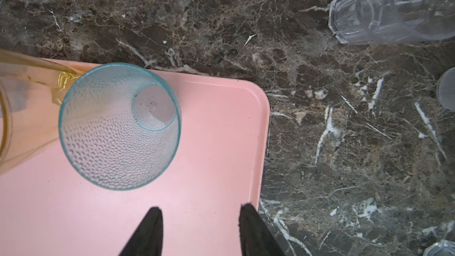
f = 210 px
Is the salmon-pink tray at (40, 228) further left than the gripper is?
Yes.
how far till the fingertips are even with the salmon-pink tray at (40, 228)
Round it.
4 inches or so.
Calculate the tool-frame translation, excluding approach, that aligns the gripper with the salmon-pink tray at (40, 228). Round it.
Move the gripper 8 inches to the left and 6 inches down.
